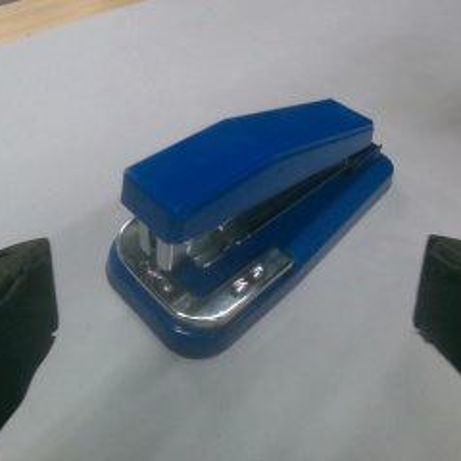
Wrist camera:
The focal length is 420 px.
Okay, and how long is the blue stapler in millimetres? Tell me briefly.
113 millimeters, roughly.
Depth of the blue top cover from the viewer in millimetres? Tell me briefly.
124 millimeters from the camera.
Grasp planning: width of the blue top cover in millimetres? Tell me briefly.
Around 27 millimeters, I'd say.
